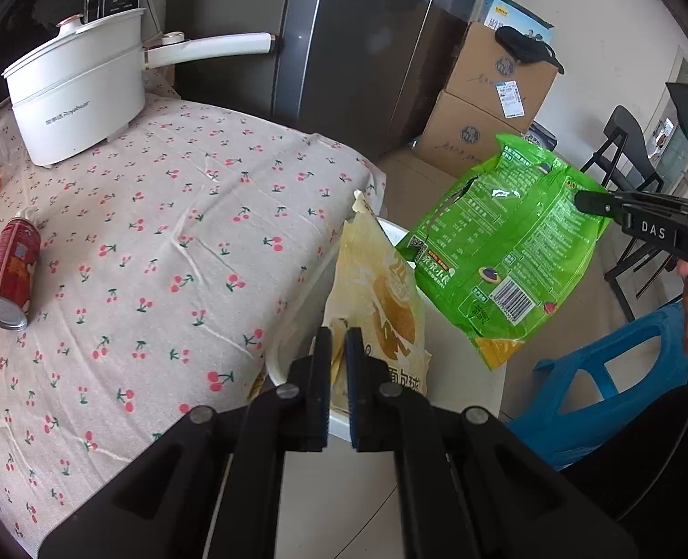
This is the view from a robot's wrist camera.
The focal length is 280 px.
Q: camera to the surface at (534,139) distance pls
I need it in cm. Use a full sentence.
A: From the lens, the surface at (534,139) is about 157.0 centimeters away.
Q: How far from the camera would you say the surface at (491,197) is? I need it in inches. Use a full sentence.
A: The surface at (491,197) appears at a camera distance of 8.1 inches.
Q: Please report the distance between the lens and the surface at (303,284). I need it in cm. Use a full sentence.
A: From the viewpoint of this photo, the surface at (303,284) is 21.2 centimeters away.
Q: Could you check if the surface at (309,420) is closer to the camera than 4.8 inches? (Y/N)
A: Y
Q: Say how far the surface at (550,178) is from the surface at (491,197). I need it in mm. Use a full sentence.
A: Measured point to point, the surface at (550,178) and the surface at (491,197) are 62 millimeters apart.
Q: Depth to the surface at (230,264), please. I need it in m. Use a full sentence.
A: The estimated depth of the surface at (230,264) from the camera is 0.186 meters.
